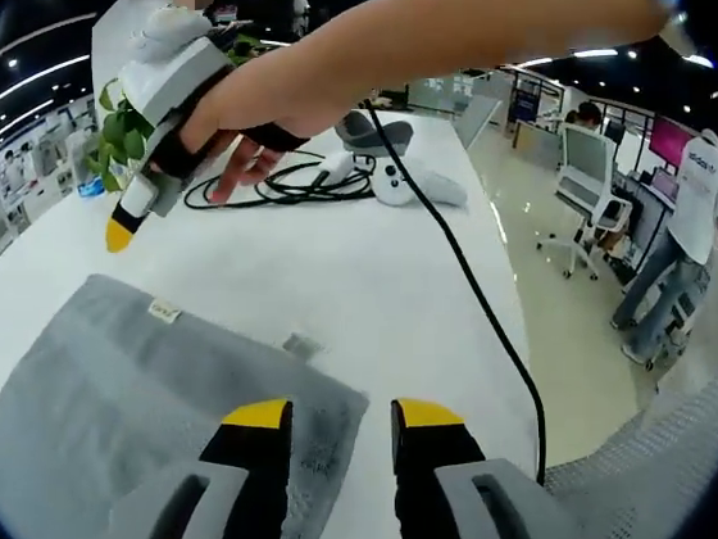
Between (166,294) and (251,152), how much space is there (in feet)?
0.49

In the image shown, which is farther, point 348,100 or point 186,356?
point 186,356

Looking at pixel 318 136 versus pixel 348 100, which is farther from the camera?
pixel 318 136

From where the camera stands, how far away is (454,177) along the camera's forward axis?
0.47 metres

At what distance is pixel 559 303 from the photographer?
144.2 centimetres

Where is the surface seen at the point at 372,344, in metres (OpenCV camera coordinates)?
(0.009, 0.052, 0.183)

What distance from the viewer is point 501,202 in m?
2.56

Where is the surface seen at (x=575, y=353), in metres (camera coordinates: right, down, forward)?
(1.246, 0.466, 1.140)

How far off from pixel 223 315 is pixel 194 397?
0.07 metres

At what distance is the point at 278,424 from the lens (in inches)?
3.20

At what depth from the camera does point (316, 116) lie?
0.14 metres

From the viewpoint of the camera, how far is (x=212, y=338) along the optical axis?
0.578ft

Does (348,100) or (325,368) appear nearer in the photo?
(348,100)

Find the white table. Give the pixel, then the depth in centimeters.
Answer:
(375, 286), 22.9 centimeters

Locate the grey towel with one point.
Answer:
[144,402]

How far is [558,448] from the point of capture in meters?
0.77

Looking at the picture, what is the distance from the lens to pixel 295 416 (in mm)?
139

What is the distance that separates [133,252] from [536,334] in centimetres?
167.7

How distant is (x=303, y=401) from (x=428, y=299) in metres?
0.13
